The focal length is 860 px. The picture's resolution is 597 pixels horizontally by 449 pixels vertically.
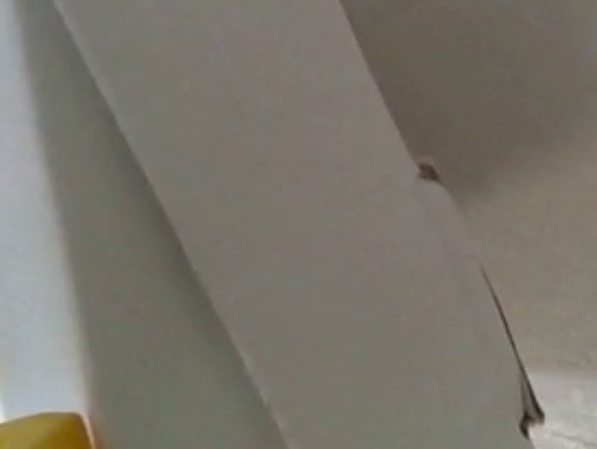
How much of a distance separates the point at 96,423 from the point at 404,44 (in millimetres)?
90

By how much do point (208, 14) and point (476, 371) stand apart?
0.049 m

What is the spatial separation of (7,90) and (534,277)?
103 millimetres

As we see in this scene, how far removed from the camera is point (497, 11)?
13.3 cm

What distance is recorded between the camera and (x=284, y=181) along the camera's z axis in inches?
3.51

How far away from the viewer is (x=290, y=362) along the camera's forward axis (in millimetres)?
91

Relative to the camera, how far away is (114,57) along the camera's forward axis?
8.2 cm

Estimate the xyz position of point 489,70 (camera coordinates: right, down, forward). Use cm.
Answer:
(3.2, -2.6, 14.1)

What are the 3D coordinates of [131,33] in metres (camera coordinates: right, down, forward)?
(-0.016, -0.018, 0.082)

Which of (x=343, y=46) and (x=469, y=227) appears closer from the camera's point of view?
(x=343, y=46)

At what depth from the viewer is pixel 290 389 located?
92mm

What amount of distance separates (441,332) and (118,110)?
0.042 metres

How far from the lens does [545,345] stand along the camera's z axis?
16.7 centimetres

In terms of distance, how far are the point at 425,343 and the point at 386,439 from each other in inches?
0.44

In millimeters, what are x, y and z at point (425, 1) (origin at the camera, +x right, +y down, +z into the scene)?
(22, -39, 144)

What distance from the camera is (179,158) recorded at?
0.085m

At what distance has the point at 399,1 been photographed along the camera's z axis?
0.488ft

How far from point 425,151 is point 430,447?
78 mm

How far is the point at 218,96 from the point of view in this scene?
0.086 meters
